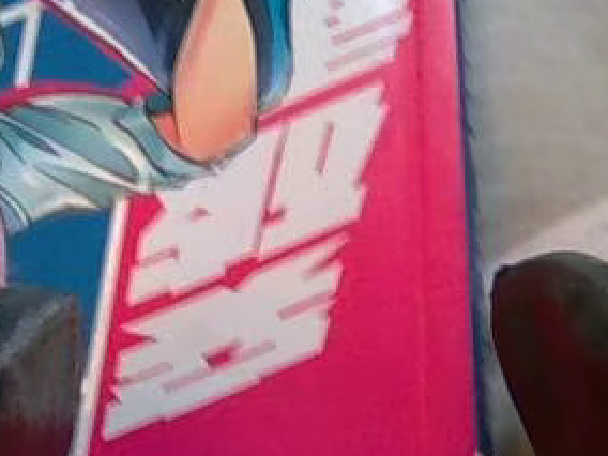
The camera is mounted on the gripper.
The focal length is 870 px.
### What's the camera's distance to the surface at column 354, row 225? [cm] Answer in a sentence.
Seen from the camera, the surface at column 354, row 225 lies at a depth of 11.4 centimeters.

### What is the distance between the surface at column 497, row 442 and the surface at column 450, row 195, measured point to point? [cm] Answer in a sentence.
The straight-line distance between the surface at column 497, row 442 and the surface at column 450, row 195 is 3.2 centimeters.

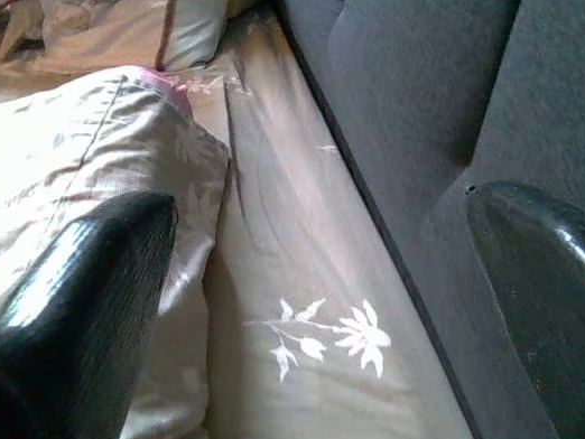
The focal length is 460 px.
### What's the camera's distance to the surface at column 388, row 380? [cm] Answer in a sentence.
Seen from the camera, the surface at column 388, row 380 lies at a depth of 36.6 centimeters.

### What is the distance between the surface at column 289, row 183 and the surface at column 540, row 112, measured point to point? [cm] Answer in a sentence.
The straight-line distance between the surface at column 289, row 183 and the surface at column 540, row 112 is 36.6 centimeters.

